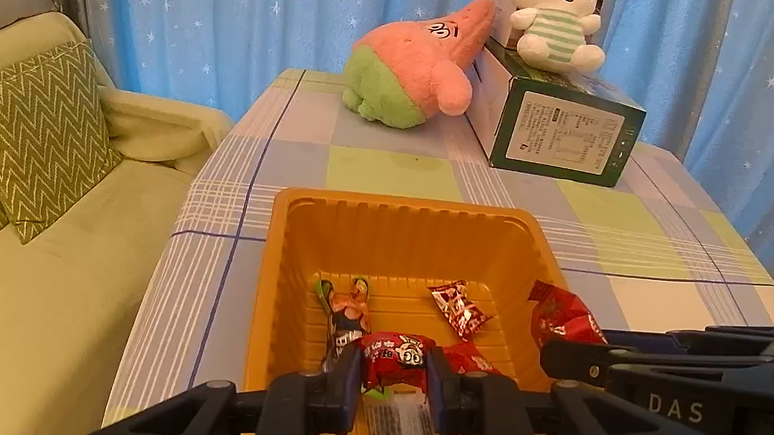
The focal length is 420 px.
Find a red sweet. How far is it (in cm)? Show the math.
Location: (458, 309)
Edges: (446, 284), (476, 330)
Span in the image = √((476 − 446)² + (330 − 284)²) = 55 px
Physical span ≈ 4.4 cm
Distance from the camera = focal length × physical span / span in the image = 420 × 4.4 / 55 = 33.6 cm
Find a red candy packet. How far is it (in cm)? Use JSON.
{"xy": [392, 358], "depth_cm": 14.4}
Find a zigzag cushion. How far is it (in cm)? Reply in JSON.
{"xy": [43, 171], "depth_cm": 70.9}
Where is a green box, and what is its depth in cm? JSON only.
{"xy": [559, 125], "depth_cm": 49.1}
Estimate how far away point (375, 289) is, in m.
0.347
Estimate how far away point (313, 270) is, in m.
0.341
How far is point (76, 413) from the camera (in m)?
0.555
